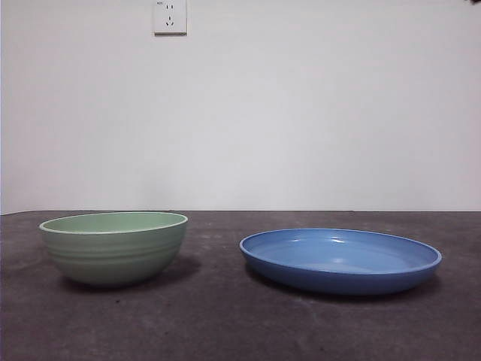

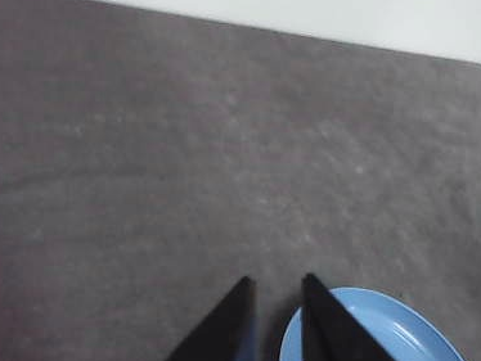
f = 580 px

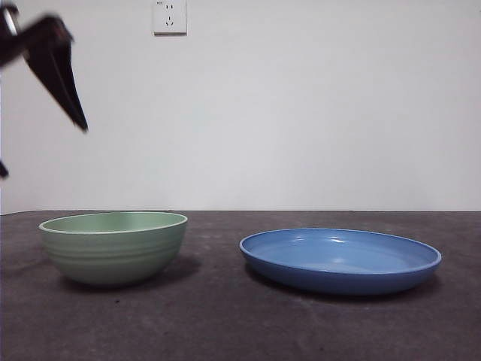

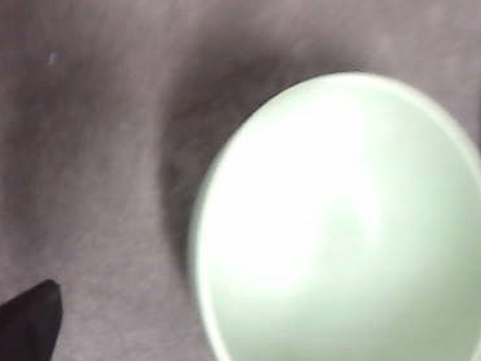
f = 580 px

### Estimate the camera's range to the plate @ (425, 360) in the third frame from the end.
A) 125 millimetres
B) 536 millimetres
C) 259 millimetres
B)

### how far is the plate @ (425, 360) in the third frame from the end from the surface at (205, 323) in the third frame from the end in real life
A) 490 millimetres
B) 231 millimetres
A)

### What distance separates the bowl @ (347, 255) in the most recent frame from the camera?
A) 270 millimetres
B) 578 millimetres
A)

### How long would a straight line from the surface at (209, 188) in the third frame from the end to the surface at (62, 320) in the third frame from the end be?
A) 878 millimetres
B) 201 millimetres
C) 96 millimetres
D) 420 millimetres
B)

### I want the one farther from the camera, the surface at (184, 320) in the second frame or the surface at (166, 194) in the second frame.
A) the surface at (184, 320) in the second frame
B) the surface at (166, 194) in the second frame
B)

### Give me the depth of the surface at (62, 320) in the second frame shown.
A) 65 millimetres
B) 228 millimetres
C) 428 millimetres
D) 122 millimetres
C)

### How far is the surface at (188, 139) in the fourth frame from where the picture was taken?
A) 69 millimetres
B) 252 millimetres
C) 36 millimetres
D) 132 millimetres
B)

